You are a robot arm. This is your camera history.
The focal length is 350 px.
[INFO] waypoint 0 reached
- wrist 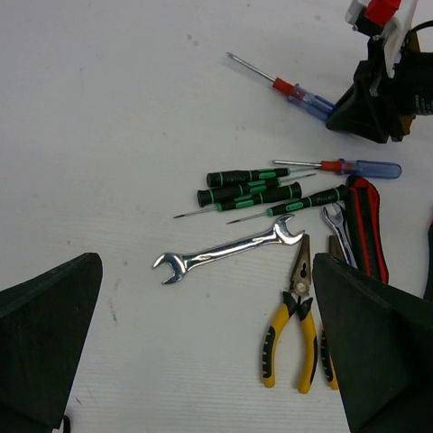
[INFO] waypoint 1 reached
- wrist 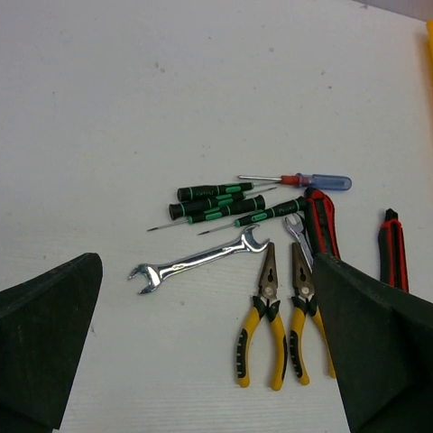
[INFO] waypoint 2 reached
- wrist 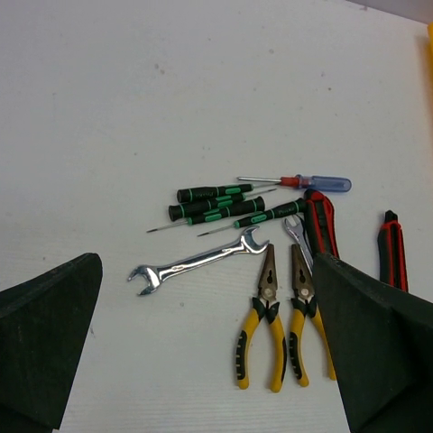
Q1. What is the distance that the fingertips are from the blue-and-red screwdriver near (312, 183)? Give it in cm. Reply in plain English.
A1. 34.9 cm away.

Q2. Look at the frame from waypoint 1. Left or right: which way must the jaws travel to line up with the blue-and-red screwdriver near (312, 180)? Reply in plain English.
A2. Confirmed: right.

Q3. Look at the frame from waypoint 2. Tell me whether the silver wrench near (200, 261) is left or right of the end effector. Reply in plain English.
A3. Left, as far as I can tell.

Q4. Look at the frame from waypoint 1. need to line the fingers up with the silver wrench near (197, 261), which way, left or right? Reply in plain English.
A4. I'd say left.

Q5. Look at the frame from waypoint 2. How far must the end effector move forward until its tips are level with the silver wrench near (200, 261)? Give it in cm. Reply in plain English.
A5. 13.8 cm.

